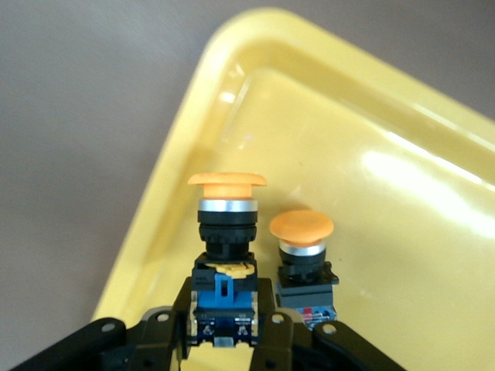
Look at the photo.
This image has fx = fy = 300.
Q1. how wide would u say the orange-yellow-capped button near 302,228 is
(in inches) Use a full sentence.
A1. The breadth of the orange-yellow-capped button near 302,228 is about 1.4 in.

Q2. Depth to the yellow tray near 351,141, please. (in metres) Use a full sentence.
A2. The z-distance from the camera to the yellow tray near 351,141 is 0.193 m.

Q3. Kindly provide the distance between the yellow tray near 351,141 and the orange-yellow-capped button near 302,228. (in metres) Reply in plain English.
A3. Straight-line distance, the yellow tray near 351,141 to the orange-yellow-capped button near 302,228: 0.067 m.

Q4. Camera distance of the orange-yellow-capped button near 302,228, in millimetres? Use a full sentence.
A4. The orange-yellow-capped button near 302,228 sits 176 mm from the camera.

